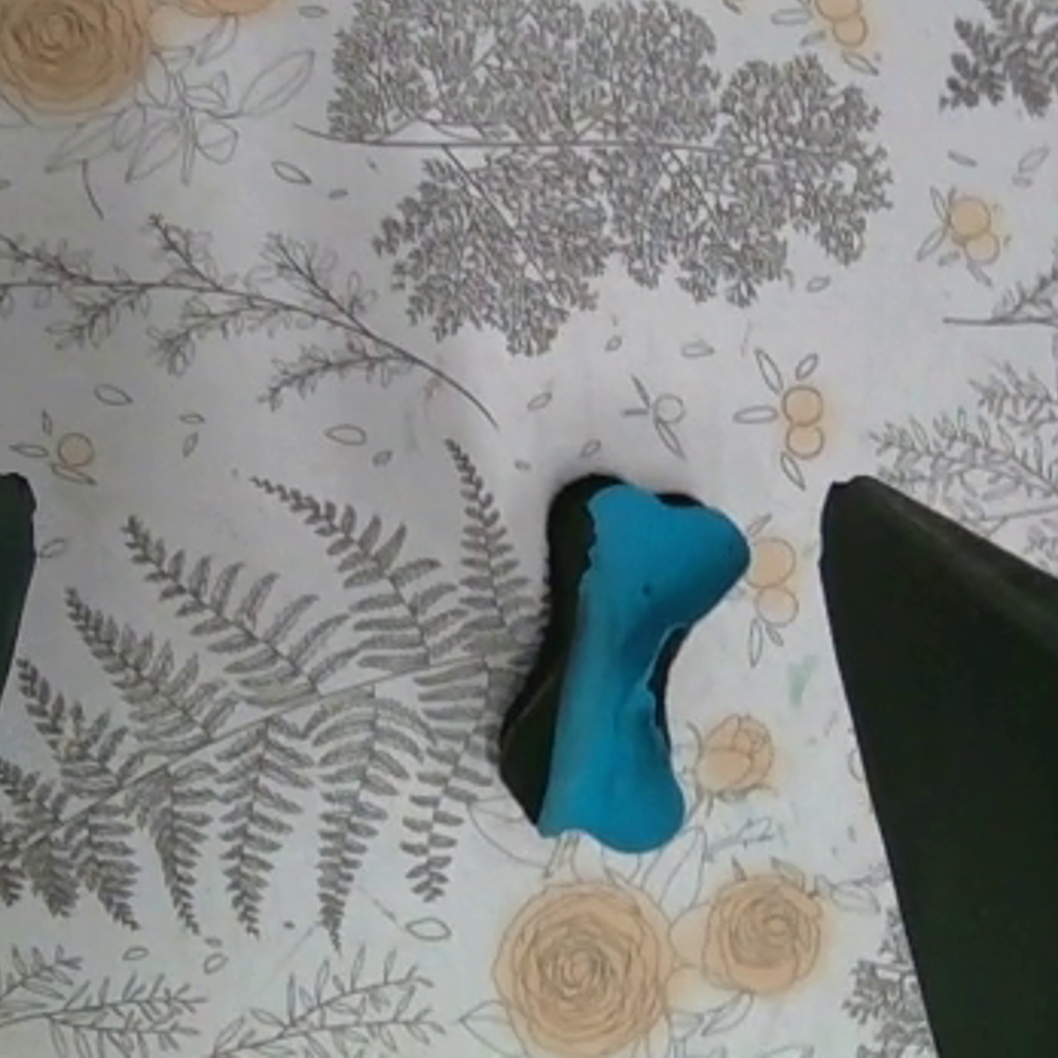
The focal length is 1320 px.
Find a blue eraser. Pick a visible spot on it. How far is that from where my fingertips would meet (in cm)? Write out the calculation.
Where the fingertips would meet: at (424, 511), depth ≈ 14.9 cm
Blue eraser: at (623, 657), depth ≈ 26.8 cm
Ahead = object depth - fingertip depth = 26.8 - 14.9 = 11.9 cm
Right of the fingertips ≈ 3.9 cm
Down from the fingertips ≈ 4.6 cm
Straight-line distance = √(ahead² + right² + down²) = √(11.9² + 3.9² + 4.6²) = 13.3 cm
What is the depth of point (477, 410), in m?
0.29
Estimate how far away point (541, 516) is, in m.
0.29
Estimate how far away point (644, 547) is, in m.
0.27
